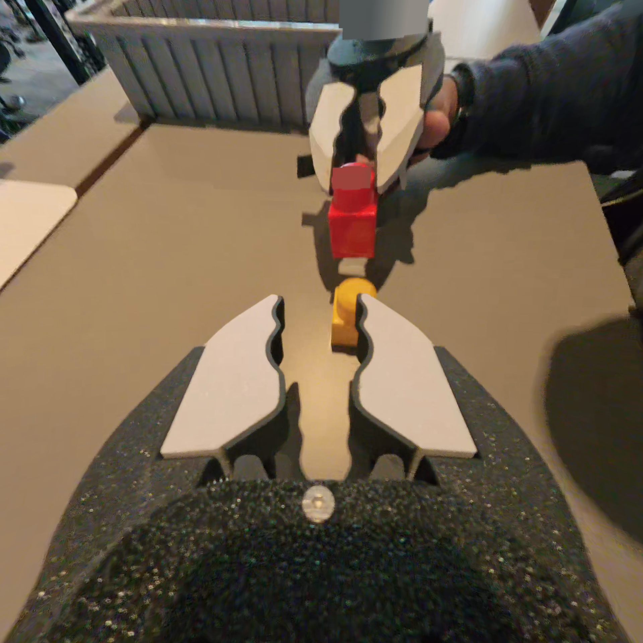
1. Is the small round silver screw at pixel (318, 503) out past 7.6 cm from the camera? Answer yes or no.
no
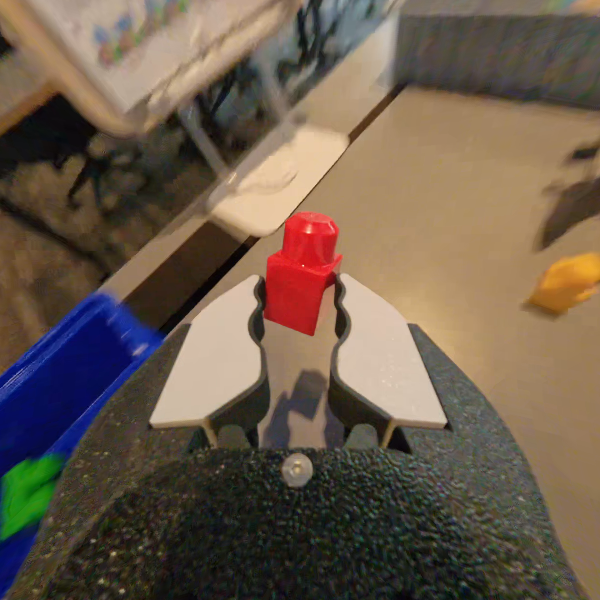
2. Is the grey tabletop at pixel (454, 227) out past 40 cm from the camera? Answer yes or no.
no
